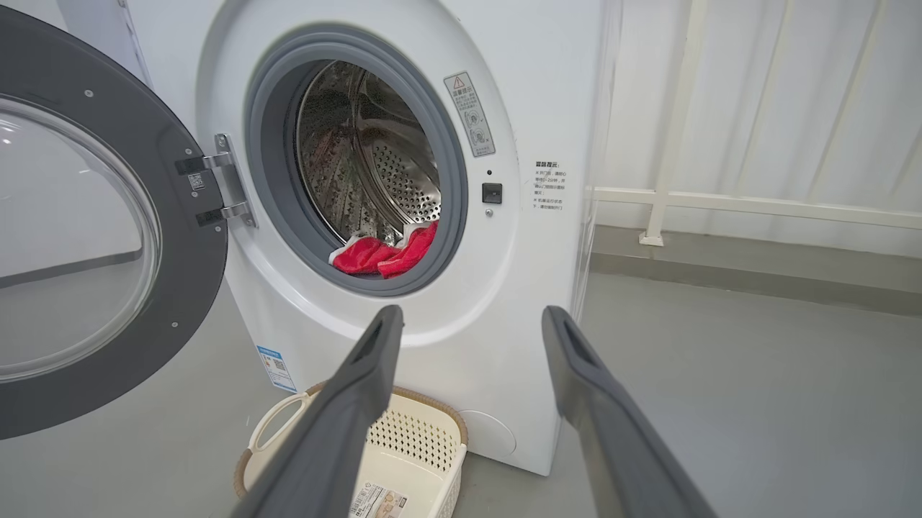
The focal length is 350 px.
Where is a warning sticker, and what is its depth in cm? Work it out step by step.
Location: (459, 85)
Endpoints: (455, 74), (487, 155)
Apparent size = sqrt((487 - 455)**2 + (155 - 74)**2) = 87 px
True size ~ 8.1 cm
Distance from the camera = focal length * true size / apparent size = 350 * 8.1 / 87 = 32.6 cm
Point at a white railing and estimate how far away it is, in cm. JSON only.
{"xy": [658, 196], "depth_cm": 103.3}
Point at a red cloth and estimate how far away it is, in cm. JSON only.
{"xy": [366, 257], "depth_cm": 53.5}
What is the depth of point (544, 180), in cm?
32.9
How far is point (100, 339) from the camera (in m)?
0.401
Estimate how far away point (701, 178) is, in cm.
102.4
